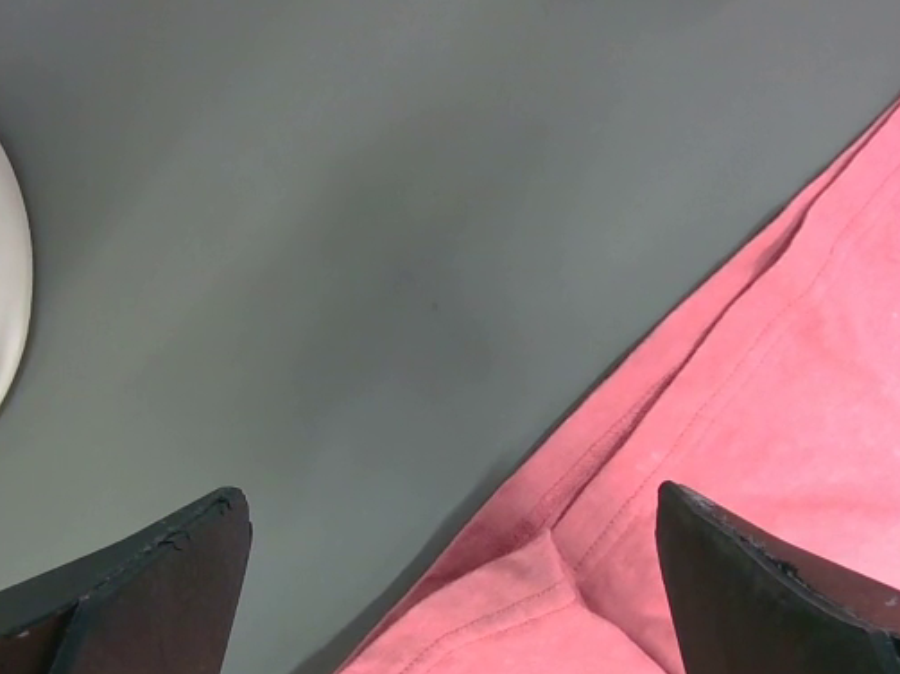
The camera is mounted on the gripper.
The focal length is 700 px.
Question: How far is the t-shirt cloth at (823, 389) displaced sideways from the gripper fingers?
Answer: Looks like 12.8 cm right.

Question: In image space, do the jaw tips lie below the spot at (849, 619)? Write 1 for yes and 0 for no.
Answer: 0.

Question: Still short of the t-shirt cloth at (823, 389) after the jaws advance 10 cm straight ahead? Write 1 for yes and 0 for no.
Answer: 0

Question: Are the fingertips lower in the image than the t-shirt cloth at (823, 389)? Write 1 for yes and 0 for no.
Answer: 1.

